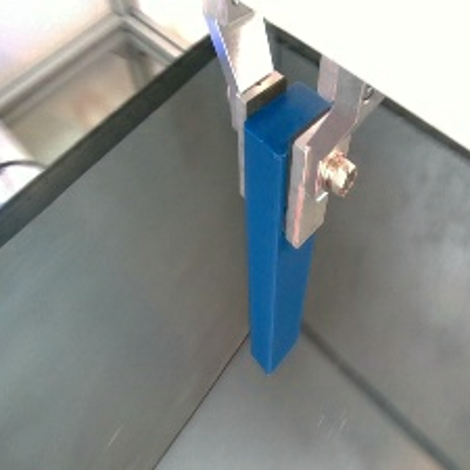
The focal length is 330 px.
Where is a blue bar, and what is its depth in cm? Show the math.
Pixel: (278, 272)
Edge pixels: (259, 361), (290, 87)
Apparent size = √((290 − 259)² + (361 − 87)²) = 276 px
Physical size ≈ 15.0 cm
Depth = focal length × physical size / apparent size = 330 × 15.0 / 276 = 17.9 cm
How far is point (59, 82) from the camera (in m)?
0.631
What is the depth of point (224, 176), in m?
0.357
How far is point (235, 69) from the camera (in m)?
0.123
